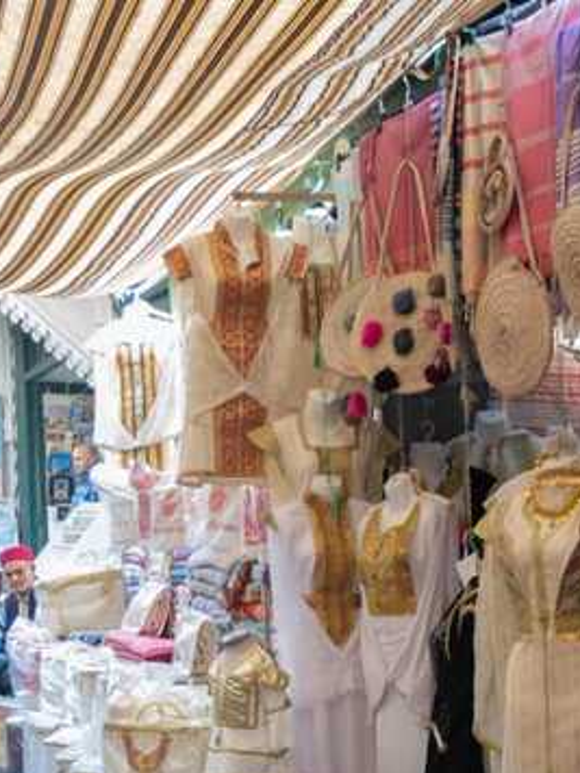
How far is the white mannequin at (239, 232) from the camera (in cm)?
564.8
